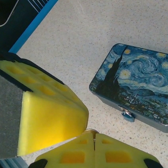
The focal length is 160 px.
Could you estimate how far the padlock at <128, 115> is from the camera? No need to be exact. Roughly 31 cm.
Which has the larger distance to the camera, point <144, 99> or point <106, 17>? Point <106, 17>.
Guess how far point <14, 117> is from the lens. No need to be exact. Roughly 8 cm.
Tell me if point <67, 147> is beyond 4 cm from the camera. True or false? True.
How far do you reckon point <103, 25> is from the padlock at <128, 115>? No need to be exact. Roughly 32 cm.
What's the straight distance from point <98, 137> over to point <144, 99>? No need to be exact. Roughly 21 cm.
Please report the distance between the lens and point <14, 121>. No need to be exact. Roughly 8 cm.
